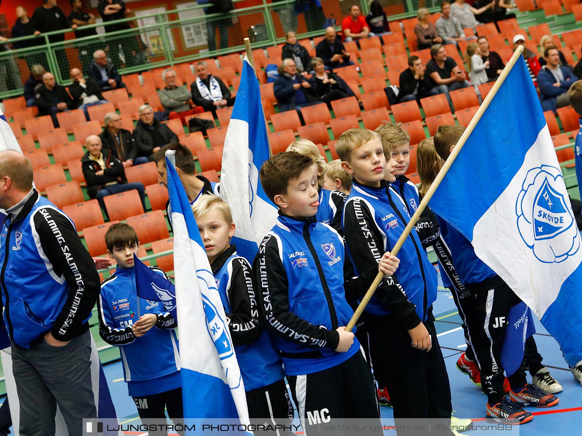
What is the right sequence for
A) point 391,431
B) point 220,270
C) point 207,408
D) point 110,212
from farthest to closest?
point 110,212 > point 391,431 > point 220,270 > point 207,408

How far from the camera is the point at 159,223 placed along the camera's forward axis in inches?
295

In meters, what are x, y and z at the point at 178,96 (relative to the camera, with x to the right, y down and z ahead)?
(-2.06, -2.24, 10.76)

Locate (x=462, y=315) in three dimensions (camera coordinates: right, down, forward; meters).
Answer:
(1.11, 0.63, 3.76)

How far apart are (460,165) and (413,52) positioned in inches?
426

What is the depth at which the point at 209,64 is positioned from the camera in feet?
40.2

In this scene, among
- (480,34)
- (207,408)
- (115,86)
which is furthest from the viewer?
(480,34)

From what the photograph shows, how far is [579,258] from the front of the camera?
2.91m

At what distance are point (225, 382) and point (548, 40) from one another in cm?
1093

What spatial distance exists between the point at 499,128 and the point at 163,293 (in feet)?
6.37

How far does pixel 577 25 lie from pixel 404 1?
4649 mm

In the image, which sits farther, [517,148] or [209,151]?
[209,151]

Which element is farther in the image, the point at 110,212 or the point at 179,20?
the point at 179,20

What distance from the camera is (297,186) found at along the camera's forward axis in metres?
2.67

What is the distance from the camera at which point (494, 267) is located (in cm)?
285

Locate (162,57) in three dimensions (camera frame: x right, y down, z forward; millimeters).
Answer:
(-2799, -3515, 12815)

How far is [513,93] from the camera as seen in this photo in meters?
2.89

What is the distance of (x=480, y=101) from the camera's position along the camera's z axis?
11.0 meters

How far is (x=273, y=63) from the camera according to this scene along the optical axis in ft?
39.7

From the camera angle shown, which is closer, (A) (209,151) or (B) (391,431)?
(B) (391,431)

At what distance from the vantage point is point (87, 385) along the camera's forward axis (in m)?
3.31

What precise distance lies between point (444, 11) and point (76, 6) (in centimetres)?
821

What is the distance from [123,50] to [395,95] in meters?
5.79
